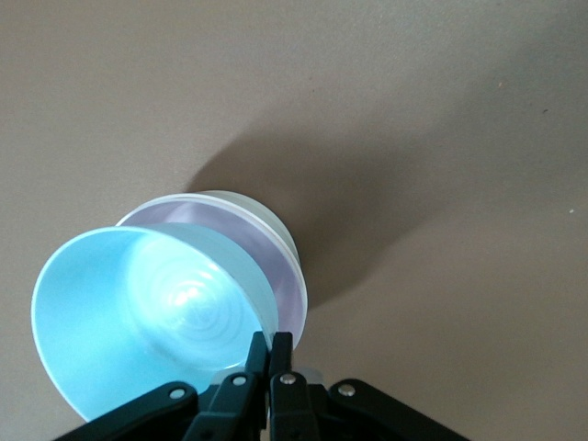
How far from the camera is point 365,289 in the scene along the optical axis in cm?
22.3

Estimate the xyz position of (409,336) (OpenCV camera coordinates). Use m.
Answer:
(0.074, 0.075, 0.231)

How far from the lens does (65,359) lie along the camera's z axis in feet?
0.57

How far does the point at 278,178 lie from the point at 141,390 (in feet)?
0.45

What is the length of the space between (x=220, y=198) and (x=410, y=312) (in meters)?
0.14

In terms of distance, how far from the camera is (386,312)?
22.7 centimetres

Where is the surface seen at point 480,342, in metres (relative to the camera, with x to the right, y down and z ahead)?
(0.117, 0.077, 0.225)

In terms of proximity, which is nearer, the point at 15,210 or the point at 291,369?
the point at 291,369

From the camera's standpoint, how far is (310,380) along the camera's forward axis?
0.812 ft

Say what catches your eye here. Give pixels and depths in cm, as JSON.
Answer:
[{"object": "pink bowl", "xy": [276, 266], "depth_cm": 21.1}, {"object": "white bowl", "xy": [266, 218], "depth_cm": 20.5}]

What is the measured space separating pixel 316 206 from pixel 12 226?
0.673 ft

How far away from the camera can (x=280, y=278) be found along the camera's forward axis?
21.4cm

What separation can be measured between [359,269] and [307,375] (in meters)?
0.09

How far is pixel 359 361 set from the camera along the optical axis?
0.790 ft

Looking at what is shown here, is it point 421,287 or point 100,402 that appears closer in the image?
point 100,402

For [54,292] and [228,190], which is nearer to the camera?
[54,292]

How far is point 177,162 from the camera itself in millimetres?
208

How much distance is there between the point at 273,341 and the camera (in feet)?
0.48
